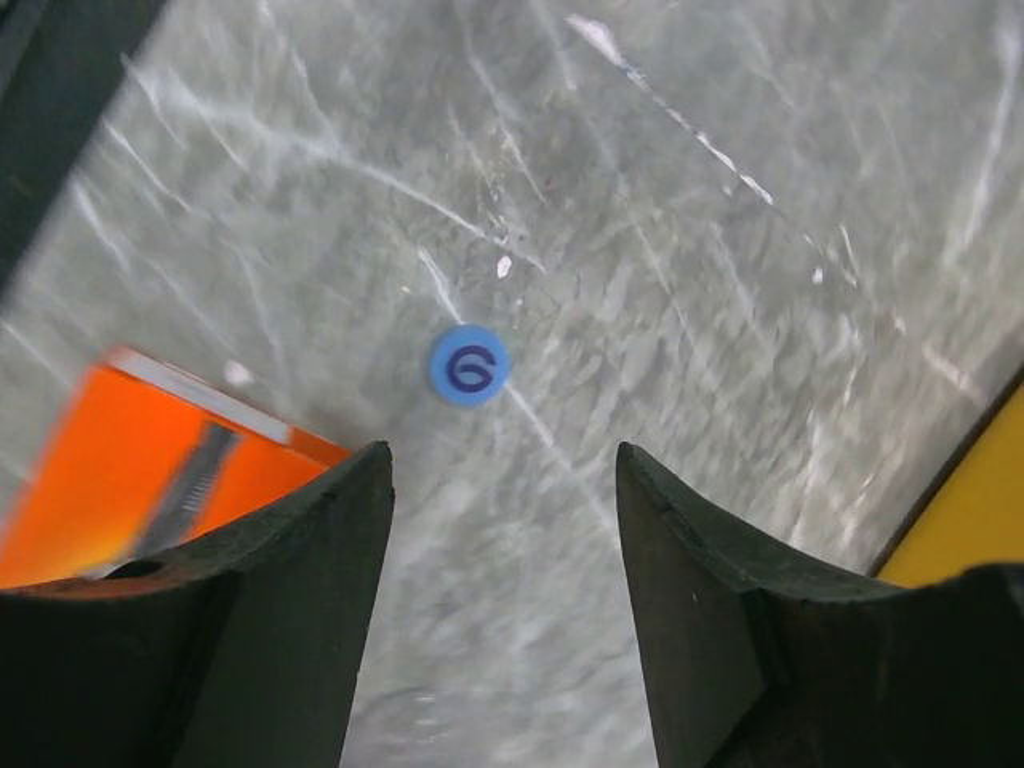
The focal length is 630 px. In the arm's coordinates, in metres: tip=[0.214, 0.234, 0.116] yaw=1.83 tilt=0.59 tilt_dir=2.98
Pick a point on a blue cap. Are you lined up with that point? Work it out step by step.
Blue cap: pixel (471, 367)
Going straight down, the gripper lands at: (443, 340)
Gap right in the picture ~ 0.011 m
Gap up in the picture ~ -0.011 m
Picture right, in the arm's axes = (cos(yaw), sin(yaw)) = (cos(1.83), sin(1.83)) = (-0.256, 0.967)
Picture up, in the arm's axes = (-sin(yaw), cos(yaw)) = (-0.967, -0.256)
Move = gap right * picture right + gap up * picture up = 0.011 * (-0.256, 0.967) + (-0.011) * (-0.967, -0.256) = (0.008, 0.013) m
Target = tip + move = (0.214, 0.234) + (0.008, 0.013) = (0.222, 0.247) m
Length of the move = sqrt(0.008**2 + 0.013**2) = 0.015 m
Lined up (within 0.02 m)? 0.015 < 0.02, so yes
